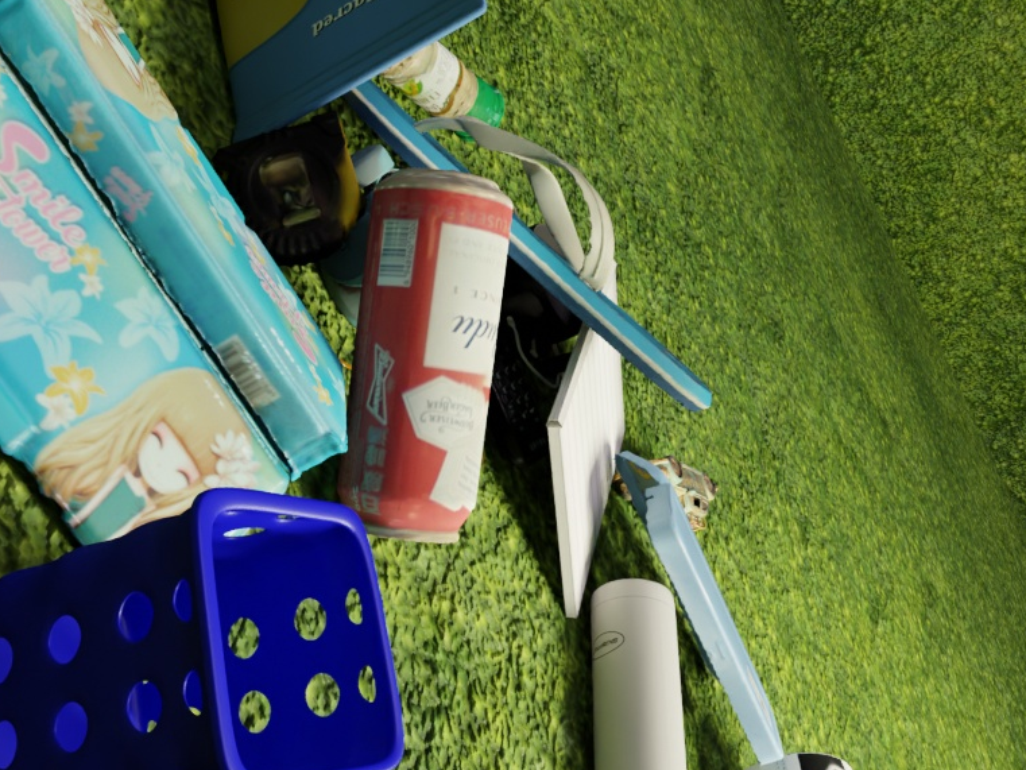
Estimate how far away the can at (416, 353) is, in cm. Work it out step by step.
Edge pixels: (447, 171), (399, 538)
Actual size across the line of sight: about 17.5 cm
Size in the image = sqrt((447 - 399)^2 + (538 - 171)^2) = 370 px
Focal length: about 1240 px
Distance from the camera = focal length * actual size / size in the image = 1240 * 17.5 / 370 = 58.6 cm
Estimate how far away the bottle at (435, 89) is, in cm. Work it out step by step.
Edge pixels: (407, 57), (499, 125)
Actual size across the line of sight: about 7.4 cm
Size in the image = sqrt((499 - 407)^2 + (125 - 57)^2) = 114 px
Distance from the camera = focal length * actual size / size in the image = 1240 * 7.4 / 114 = 80.5 cm
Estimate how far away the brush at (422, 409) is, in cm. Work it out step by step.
Edge pixels: (351, 414), (487, 414)
Actual size across the line of sight: about 7.3 cm
Size in the image = 487 - 351 = 136 px
Distance from the camera = focal length * actual size / size in the image = 1240 * 7.3 / 136 = 66.6 cm
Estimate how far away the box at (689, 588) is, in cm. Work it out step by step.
Edge pixels: (633, 454), (778, 760)
Actual size across the line of sight: about 22.9 cm
Size in the image = sqrt((778 - 633)^2 + (760 - 454)^2) = 339 px
Distance from the camera = focal length * actual size / size in the image = 1240 * 22.9 / 339 = 83.8 cm
